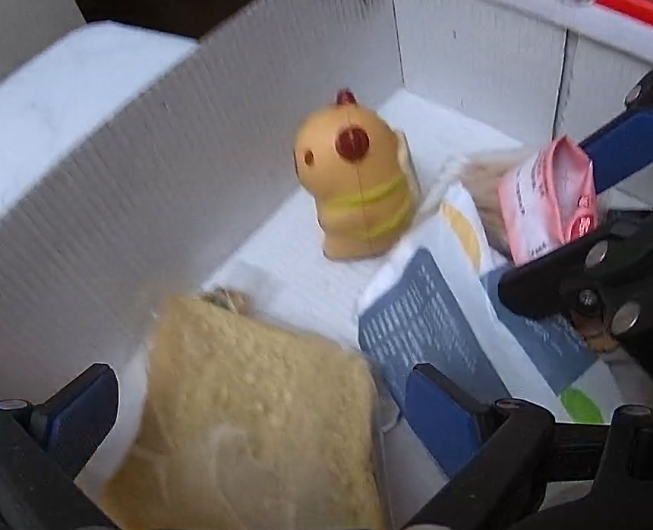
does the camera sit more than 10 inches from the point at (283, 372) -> No.
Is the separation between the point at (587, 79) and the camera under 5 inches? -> No.
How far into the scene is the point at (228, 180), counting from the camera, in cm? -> 24.5 centimetres.
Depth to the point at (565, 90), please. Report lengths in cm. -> 23.7 centimetres.
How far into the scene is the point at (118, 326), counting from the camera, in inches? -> 9.1 inches.
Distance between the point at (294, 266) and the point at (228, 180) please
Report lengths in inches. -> 2.0 inches.
